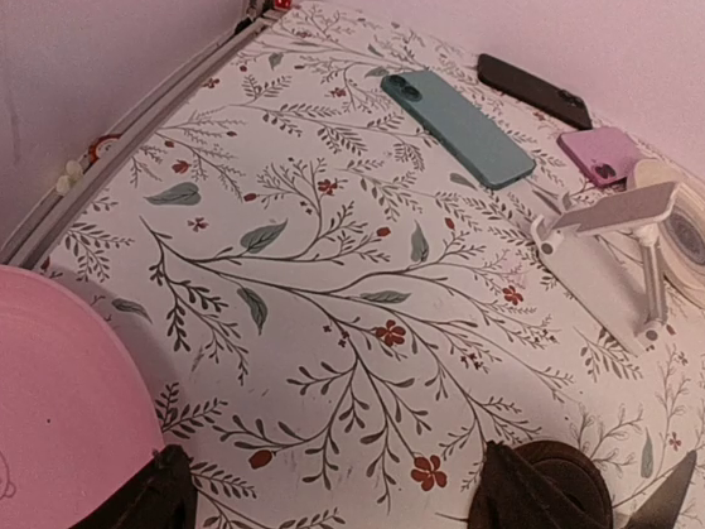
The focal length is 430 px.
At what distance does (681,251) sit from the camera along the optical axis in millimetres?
332

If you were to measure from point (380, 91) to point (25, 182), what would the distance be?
0.979 ft

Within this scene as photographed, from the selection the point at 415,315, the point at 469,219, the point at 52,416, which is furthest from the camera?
the point at 469,219

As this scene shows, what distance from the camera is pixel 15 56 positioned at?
18.6 cm

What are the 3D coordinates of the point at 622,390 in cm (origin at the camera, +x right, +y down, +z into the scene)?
(18.0, 8.5, 24.1)

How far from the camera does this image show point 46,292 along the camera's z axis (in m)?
0.165

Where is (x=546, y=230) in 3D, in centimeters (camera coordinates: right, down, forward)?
(13.8, -2.3, 28.4)

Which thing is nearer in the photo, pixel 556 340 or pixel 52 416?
pixel 52 416

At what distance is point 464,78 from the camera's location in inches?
16.22

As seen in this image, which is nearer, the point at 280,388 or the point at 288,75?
the point at 280,388

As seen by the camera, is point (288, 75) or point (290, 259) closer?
point (290, 259)

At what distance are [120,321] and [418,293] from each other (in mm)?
164

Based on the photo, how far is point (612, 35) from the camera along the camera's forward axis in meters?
0.389

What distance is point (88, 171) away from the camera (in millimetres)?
269

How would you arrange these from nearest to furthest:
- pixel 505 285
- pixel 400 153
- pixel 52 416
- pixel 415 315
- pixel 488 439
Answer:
pixel 52 416 → pixel 488 439 → pixel 415 315 → pixel 505 285 → pixel 400 153

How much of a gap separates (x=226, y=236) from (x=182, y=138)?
9.1 cm

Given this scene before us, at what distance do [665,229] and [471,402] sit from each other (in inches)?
11.56

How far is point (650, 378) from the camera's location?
0.828 ft

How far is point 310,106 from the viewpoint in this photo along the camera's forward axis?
0.322 metres

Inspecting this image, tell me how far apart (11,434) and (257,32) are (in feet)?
1.375

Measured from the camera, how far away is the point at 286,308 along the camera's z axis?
22.2 centimetres

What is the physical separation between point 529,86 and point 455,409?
38.2cm

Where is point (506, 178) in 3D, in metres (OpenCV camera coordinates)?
(0.121, -0.067, 0.319)
